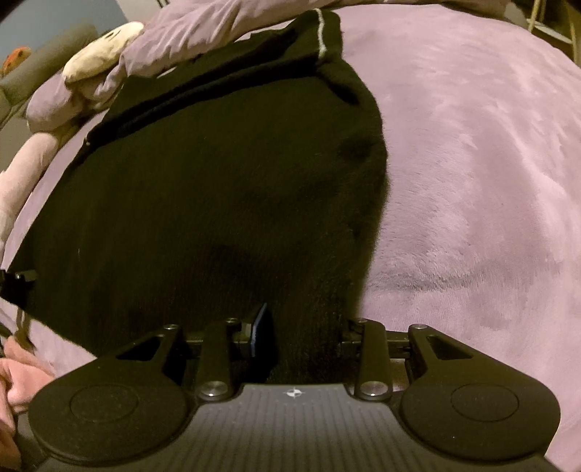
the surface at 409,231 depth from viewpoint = 14.6 cm.
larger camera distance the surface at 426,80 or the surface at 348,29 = The surface at 348,29.
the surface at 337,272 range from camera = 11.9 cm.
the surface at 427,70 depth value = 22.4 cm.
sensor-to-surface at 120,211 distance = 22.8 cm.
